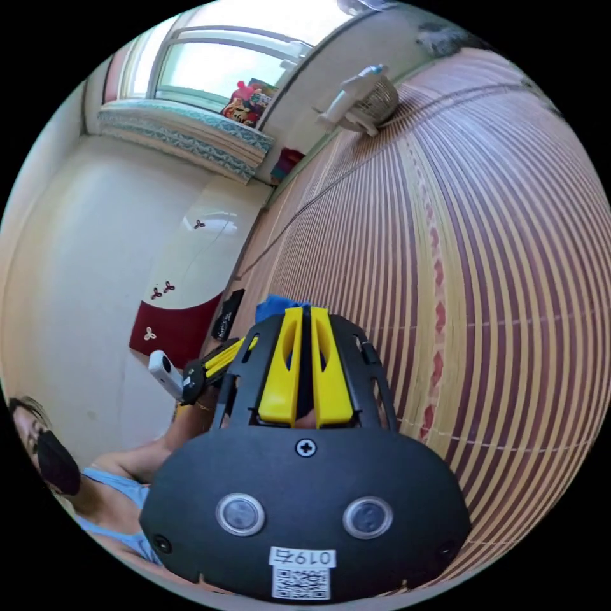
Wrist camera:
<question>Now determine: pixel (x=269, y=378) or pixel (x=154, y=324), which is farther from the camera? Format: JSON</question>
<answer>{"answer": "pixel (x=154, y=324)"}</answer>
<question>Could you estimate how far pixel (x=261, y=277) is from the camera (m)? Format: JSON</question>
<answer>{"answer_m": 0.724}</answer>
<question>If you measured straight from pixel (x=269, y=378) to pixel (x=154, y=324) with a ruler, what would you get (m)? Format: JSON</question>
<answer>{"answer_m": 1.546}</answer>
